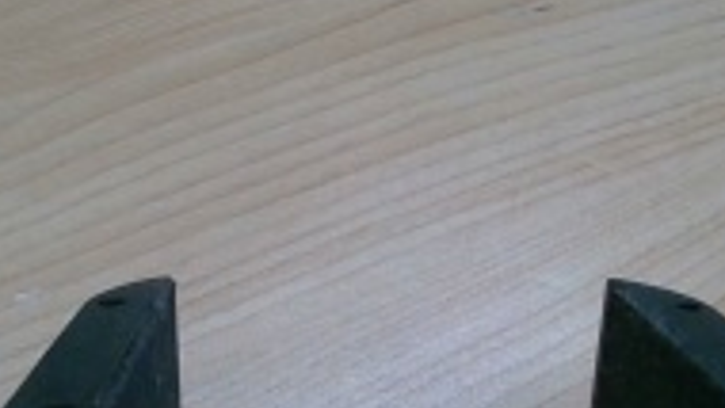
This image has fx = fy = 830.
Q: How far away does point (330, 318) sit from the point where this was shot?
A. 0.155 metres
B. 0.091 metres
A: A
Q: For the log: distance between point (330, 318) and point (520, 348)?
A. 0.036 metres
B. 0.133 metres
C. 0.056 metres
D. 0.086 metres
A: A
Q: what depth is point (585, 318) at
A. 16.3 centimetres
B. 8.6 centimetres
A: A
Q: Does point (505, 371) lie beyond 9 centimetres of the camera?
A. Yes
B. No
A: A
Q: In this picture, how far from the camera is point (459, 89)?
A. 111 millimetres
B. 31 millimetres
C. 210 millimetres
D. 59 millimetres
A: C
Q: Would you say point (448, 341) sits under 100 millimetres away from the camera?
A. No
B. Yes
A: A
